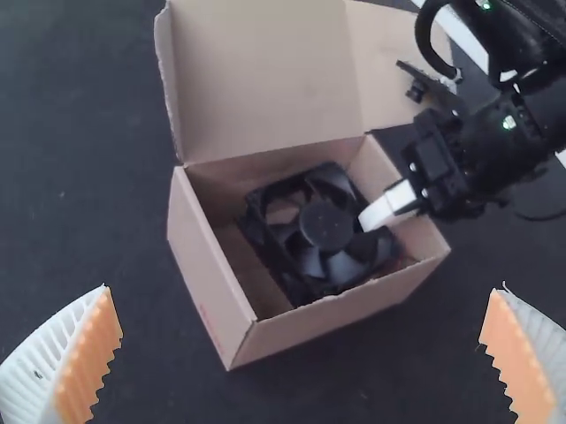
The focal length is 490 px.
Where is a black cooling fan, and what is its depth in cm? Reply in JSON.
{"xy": [317, 231], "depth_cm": 35.1}
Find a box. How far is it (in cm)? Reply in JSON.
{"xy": [231, 292], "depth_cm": 28.7}
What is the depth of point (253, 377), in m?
0.349
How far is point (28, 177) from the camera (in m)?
0.383
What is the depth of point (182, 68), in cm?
31.3
